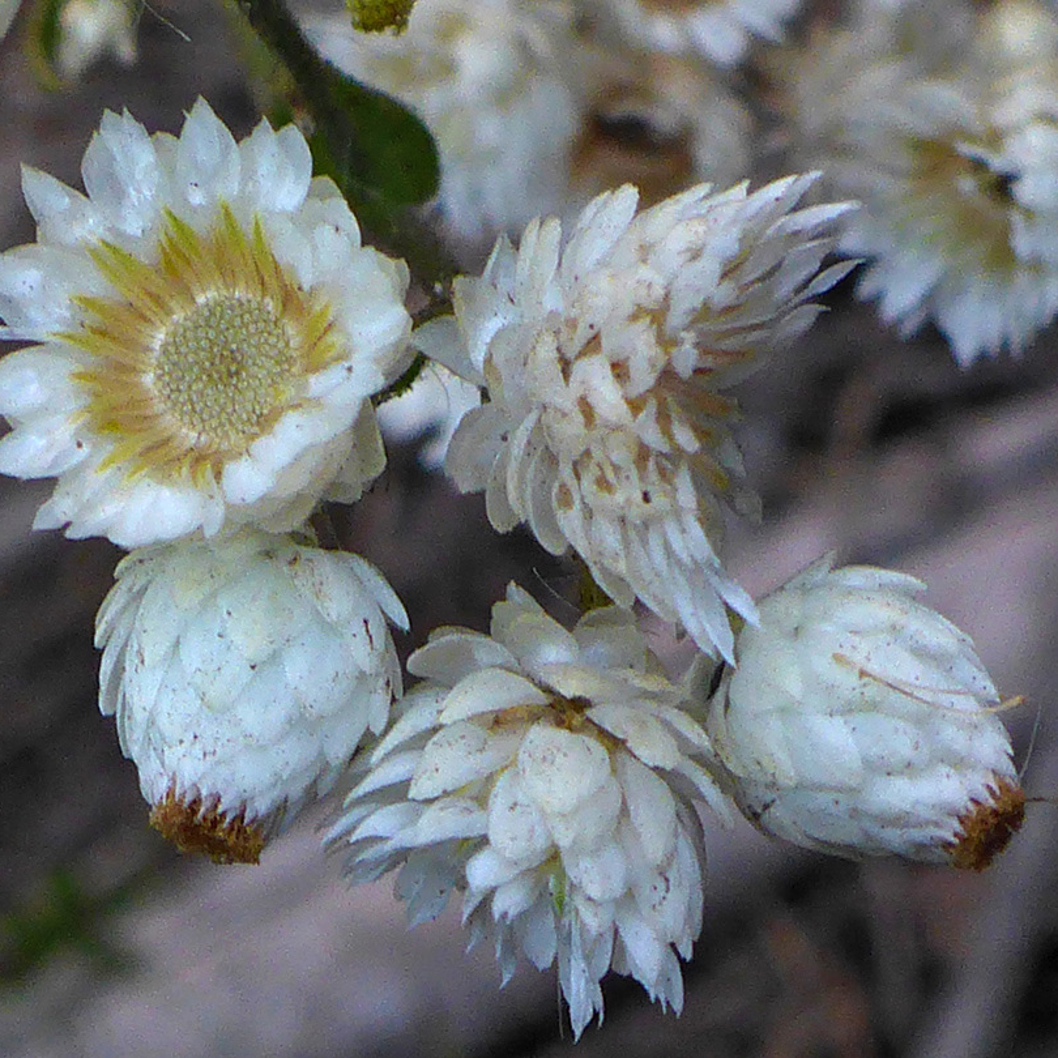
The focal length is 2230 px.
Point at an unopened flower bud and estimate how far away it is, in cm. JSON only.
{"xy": [244, 681], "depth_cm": 7.6}
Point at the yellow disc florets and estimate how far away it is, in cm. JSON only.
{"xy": [196, 349], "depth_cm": 8.4}
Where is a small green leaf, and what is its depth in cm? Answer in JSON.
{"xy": [384, 143], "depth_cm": 8.4}
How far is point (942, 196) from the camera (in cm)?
10.1
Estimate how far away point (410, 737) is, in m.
0.077
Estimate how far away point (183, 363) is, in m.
0.084
